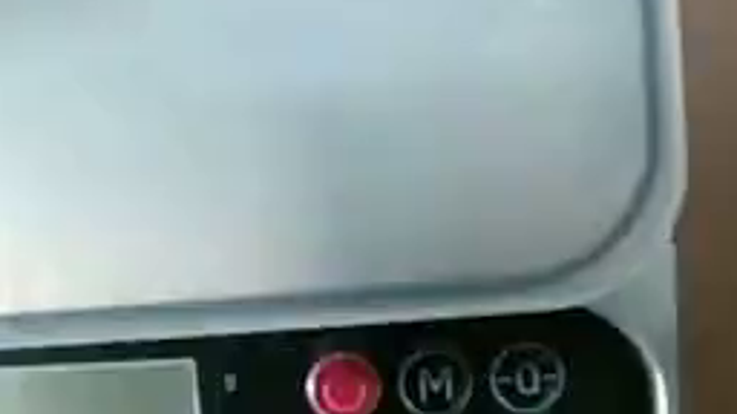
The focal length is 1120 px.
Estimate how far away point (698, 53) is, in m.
0.190
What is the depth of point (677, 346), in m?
0.195
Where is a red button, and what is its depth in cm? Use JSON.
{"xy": [344, 386], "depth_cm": 17.8}
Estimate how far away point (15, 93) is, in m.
0.159
